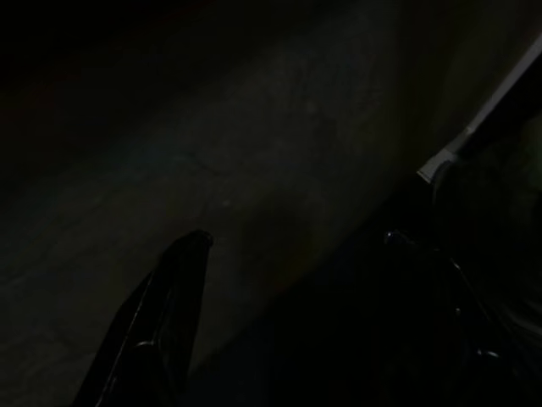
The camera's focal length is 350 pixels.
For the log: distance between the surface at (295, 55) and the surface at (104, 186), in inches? 6 in
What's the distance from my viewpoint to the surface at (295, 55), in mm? 229 mm
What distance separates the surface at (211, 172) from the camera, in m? 0.25 m
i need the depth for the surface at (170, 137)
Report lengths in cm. 20 cm
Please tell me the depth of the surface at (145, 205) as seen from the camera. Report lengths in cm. 23 cm
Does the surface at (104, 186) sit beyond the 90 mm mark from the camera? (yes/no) Yes
